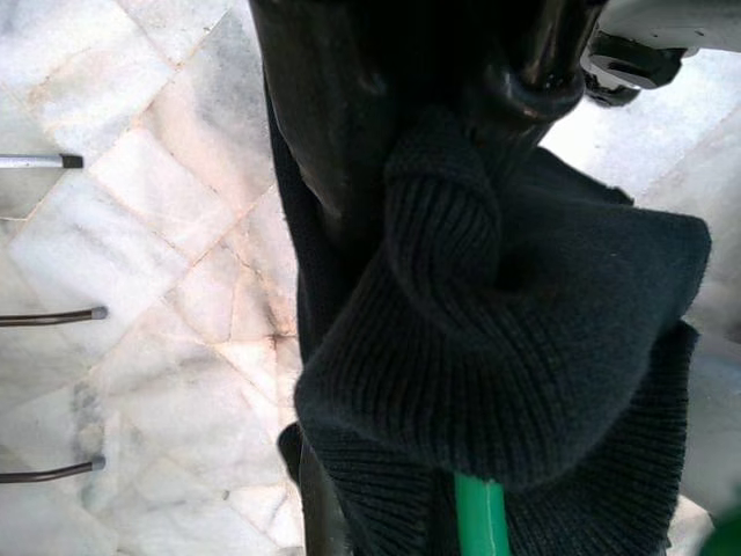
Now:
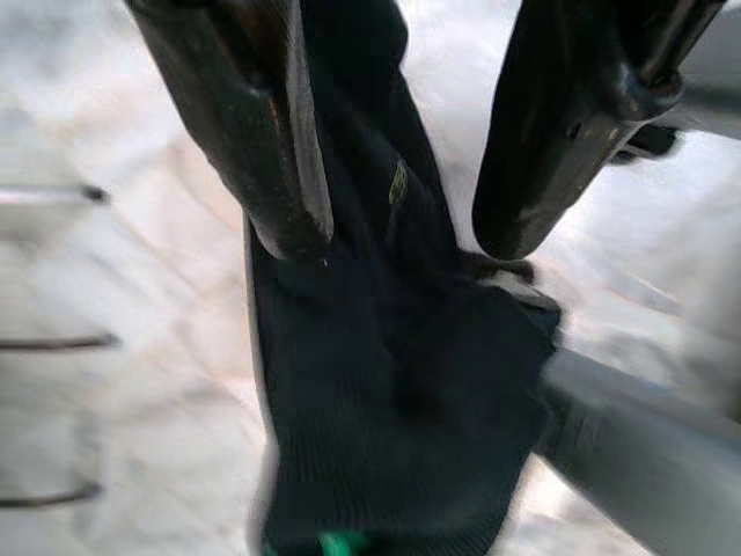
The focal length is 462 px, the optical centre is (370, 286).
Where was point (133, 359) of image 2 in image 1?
[125, 330]
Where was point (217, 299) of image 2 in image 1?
[206, 264]
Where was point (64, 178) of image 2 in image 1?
[37, 145]
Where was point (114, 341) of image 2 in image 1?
[103, 312]
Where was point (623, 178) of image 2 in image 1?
[617, 122]
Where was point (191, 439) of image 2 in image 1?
[190, 407]
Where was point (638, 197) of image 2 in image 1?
[632, 140]
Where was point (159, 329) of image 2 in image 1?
[149, 298]
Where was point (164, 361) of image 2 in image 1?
[157, 330]
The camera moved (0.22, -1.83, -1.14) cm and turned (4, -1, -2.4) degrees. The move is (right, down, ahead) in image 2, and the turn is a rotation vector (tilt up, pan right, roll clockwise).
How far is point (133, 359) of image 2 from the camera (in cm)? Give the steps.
Same point in image 1: (125, 330)
Lens distortion: small
With the camera's turn undone = (125, 330) rotated by (-4, 1, 2.4) degrees = (131, 352)
Shift in y = 352 − 359 = -7 px, too small to triangulate
Estimated depth ≈ 92.9 cm
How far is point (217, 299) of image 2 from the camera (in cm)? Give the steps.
Same point in image 1: (206, 264)
Lens distortion: small
With the camera's turn undone = (206, 264) rotated by (-4, 1, 2.4) degrees = (216, 290)
Shift in y = 290 − 299 = -9 px, too small to triangulate
Estimated depth ≈ 88.5 cm
